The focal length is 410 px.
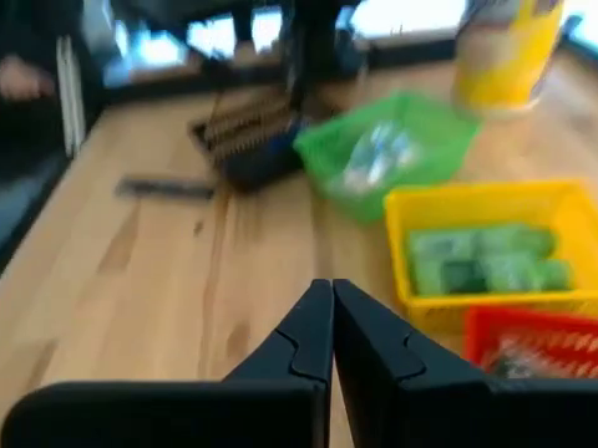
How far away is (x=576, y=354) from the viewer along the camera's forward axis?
248 mm

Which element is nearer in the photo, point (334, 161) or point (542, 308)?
point (542, 308)

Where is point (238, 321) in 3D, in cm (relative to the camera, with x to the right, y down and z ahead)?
(-5.0, 8.1, 33.5)

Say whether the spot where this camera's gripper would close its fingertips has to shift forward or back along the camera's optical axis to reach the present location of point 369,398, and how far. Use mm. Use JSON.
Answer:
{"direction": "back", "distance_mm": 39}

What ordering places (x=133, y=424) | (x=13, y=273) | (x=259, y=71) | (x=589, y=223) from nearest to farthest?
(x=133, y=424) < (x=589, y=223) < (x=13, y=273) < (x=259, y=71)

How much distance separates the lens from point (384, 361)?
63 mm

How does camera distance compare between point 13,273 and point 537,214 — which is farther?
point 13,273

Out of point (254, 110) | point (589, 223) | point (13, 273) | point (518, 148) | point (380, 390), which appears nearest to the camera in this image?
point (380, 390)

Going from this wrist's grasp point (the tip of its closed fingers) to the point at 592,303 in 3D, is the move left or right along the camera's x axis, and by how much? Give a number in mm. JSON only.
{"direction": "right", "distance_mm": 173}

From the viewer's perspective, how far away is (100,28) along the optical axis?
0.628 meters

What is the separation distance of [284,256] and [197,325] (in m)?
0.099

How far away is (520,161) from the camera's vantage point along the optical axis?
0.440 m

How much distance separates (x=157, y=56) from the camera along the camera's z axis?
2.370 feet

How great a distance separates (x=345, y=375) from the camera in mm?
87

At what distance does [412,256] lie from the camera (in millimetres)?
297

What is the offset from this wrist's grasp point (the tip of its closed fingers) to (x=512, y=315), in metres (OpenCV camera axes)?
(0.118, 0.036, 0.134)

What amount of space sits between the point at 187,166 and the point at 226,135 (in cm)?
6.4

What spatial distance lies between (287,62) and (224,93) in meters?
0.110

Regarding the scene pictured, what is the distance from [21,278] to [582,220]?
19.99 inches

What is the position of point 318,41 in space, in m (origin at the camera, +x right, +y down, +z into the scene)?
(0.028, -0.269, 0.596)

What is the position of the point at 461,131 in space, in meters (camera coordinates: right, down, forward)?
(0.163, -0.093, 0.407)

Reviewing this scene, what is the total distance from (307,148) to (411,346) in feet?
1.156

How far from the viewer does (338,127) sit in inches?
16.85

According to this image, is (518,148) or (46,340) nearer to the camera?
(46,340)

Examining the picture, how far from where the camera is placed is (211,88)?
65.0 centimetres

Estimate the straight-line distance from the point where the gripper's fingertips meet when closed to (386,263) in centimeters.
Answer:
26.1

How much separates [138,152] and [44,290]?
0.233 meters
